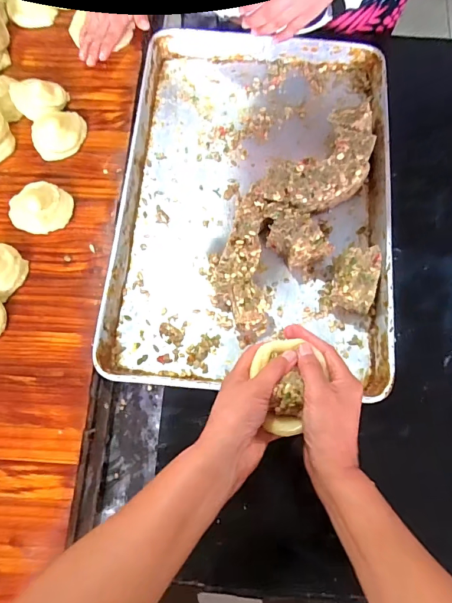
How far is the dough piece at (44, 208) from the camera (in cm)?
60.2
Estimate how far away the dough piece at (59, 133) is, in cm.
64.1
